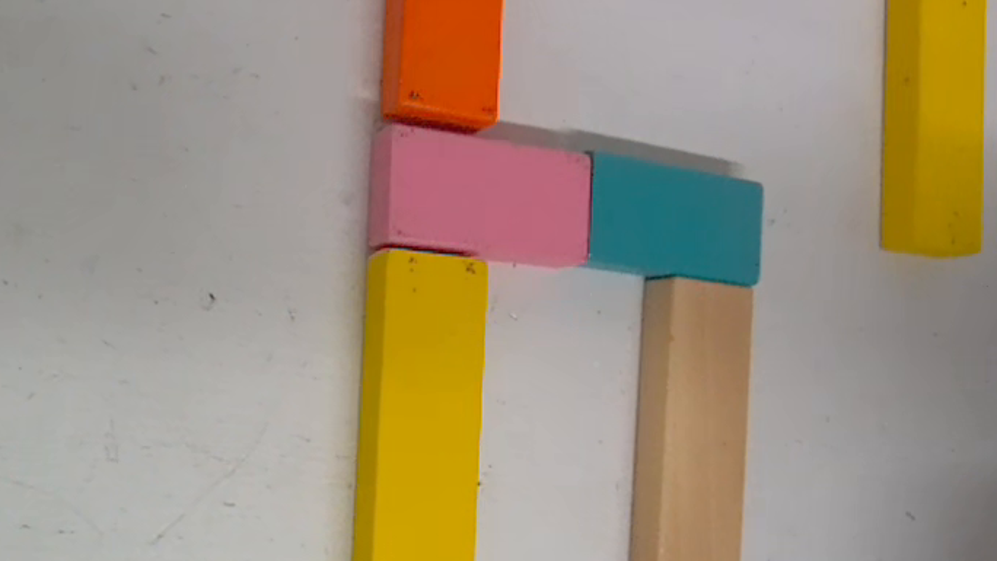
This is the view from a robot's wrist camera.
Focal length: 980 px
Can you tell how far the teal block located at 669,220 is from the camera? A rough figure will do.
28 centimeters.
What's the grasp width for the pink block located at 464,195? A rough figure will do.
3 centimeters.
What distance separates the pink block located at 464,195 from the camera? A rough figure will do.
25 centimeters.
